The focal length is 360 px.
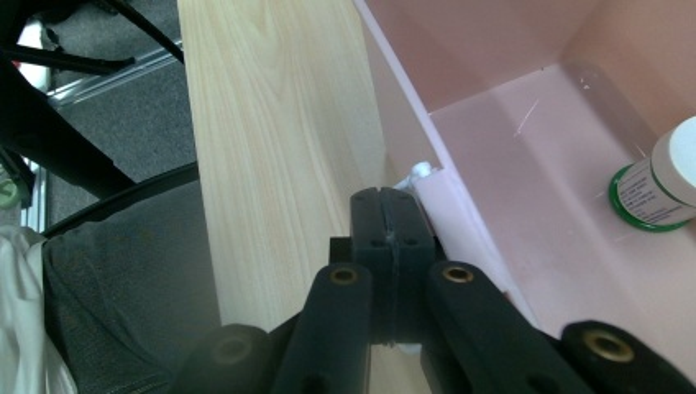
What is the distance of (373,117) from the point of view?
249 mm

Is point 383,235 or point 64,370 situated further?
point 64,370

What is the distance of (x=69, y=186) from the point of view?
111.8cm

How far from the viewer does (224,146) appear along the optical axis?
264mm

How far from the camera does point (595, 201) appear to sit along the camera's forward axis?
0.20 meters

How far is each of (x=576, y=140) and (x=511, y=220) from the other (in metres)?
0.07

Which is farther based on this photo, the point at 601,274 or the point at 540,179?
the point at 540,179

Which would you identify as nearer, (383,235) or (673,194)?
(383,235)

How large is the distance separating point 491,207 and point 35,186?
1.44m

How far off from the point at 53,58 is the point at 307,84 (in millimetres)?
1301

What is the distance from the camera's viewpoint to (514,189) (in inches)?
8.27

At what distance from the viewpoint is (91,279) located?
0.994 feet

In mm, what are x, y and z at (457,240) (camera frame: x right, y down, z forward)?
(26, 10, 85)

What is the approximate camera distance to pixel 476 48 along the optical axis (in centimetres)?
20.7

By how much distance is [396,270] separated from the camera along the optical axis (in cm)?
8.0

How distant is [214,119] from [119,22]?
59.14 inches

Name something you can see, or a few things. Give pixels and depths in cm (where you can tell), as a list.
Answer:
- white latch (421,174)
- white bottle (662,184): 15.7 cm
- box (524,148): 21.8 cm

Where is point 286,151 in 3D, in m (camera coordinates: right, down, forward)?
(-0.043, -0.032, 0.253)
